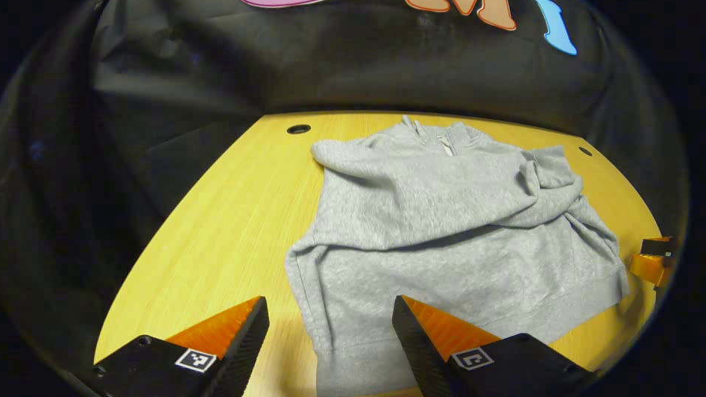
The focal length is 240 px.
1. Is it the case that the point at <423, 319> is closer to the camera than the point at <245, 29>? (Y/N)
Y
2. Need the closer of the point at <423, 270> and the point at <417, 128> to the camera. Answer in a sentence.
The point at <423, 270> is closer to the camera.
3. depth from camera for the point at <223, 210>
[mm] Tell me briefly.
288 millimeters, roughly.
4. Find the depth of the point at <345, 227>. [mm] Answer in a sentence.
That's 245 millimeters.
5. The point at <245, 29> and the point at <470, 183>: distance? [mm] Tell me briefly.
About 554 millimeters apart.
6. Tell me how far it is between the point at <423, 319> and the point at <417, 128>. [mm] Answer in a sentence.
My estimate is 402 millimeters.
